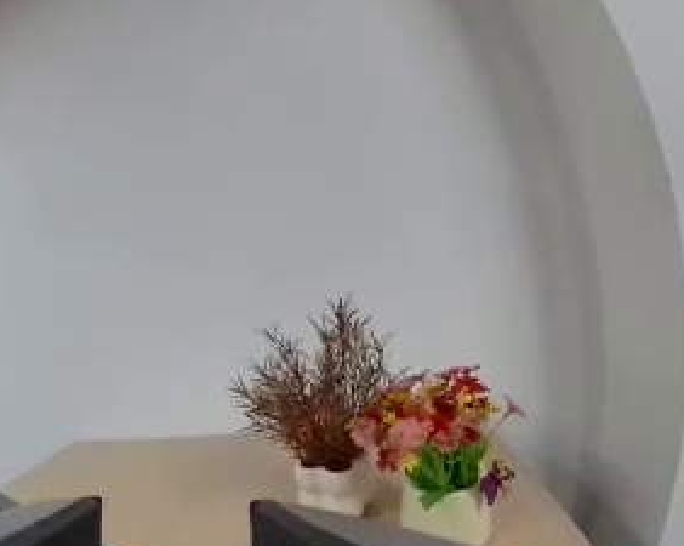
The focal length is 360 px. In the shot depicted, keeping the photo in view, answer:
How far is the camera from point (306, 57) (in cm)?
80.5

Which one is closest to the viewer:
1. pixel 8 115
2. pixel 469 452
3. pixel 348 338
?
pixel 469 452

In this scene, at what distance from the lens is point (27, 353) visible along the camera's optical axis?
0.762m

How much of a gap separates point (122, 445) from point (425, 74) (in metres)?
1.122

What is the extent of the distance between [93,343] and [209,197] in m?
0.491

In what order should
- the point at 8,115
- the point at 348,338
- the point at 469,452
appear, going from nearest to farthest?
the point at 469,452
the point at 348,338
the point at 8,115

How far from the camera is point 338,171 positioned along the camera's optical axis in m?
0.803

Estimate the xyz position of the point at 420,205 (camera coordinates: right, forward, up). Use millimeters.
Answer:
(164, 806, 138)

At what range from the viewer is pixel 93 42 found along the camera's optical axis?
2.565 ft

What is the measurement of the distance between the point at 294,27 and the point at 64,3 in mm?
738

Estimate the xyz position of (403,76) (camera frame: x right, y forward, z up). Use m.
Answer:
(0.156, 0.810, 0.419)

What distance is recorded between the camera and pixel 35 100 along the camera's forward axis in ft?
2.527

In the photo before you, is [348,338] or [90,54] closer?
[348,338]

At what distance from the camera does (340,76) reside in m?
0.807

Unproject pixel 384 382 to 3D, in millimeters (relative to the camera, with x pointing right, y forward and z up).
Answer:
(54, 444, -126)

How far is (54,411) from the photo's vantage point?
2.493ft

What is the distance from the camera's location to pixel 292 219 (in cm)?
79.7

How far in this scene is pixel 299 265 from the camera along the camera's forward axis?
79.6 centimetres

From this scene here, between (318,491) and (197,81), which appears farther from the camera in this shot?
(197,81)

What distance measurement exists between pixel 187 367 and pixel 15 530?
799 mm

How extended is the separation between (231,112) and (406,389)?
699mm

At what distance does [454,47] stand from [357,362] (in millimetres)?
742

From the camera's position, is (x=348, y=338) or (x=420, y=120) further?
(x=420, y=120)
